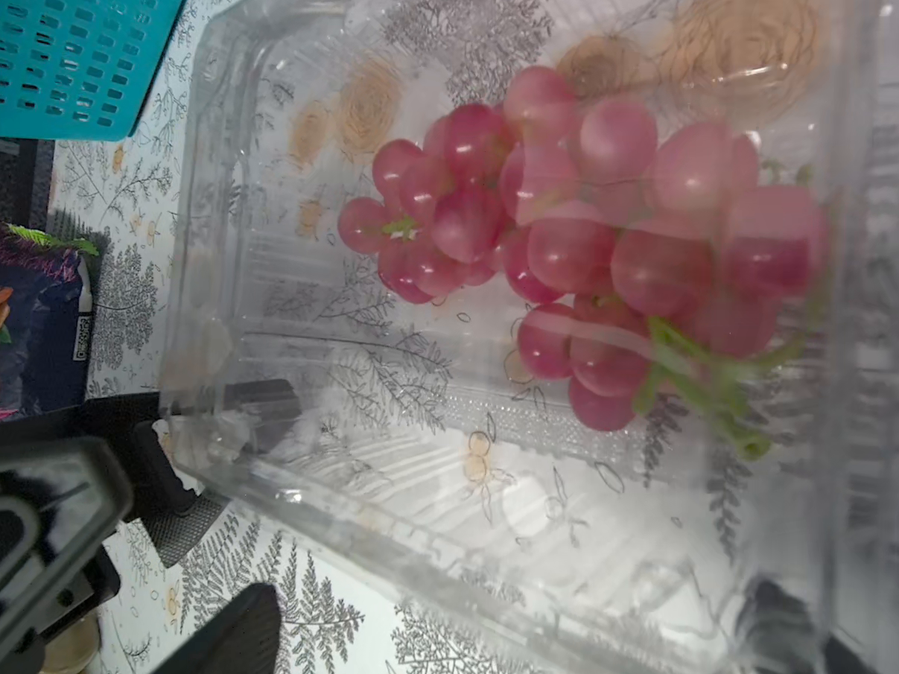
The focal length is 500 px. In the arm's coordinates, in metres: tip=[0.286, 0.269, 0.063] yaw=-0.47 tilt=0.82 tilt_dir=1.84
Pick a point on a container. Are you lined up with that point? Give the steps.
Container: at (658, 554)
Spot straight below the gripper: (619, 540)
Offset right in the image ≈ 0.010 m
Offset up in the image ≈ -0.002 m
Image right, in the arm's axes = (cos(yaw), sin(yaw)) = (cos(-0.47), sin(-0.47)) = (0.892, -0.453)
Image up, in the arm's axes = (-sin(yaw), cos(yaw)) = (0.453, 0.892)
Move = offset right × image right + offset up × image up = 0.010 × (0.892, -0.453) + (-0.002) × (0.453, 0.892) = (0.008, -0.006) m
Target = tip + move = (0.286, 0.269) + (0.008, -0.006) = (0.294, 0.263) m
Length of the move = √(0.008² + (-0.006)²) = 0.010 m
Lined up (within 0.02 m)? 0.010 < 0.02, so yes
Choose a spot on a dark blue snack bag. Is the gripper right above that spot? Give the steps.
Dark blue snack bag: at (22, 355)
Spot straight below the gripper: (619, 540)
Offset right in the image ≈ -0.437 m
Offset up in the image ≈ 0.057 m
Image right, in the arm's axes = (cos(yaw), sin(yaw)) = (cos(-0.47), sin(-0.47)) = (0.892, -0.453)
Image up, in the arm's axes = (-sin(yaw), cos(yaw)) = (0.453, 0.892)
Move = offset right × image right + offset up × image up = -0.437 × (0.892, -0.453) + 0.057 × (0.453, 0.892) = (-0.364, 0.249) m
Target = tip + move = (0.286, 0.269) + (-0.364, 0.249) = (-0.078, 0.518) m
Length of the move = √((-0.364)² + 0.249²) = 0.441 m
Lined up (within 0.02 m)? 0.441 ≥ 0.02, so no
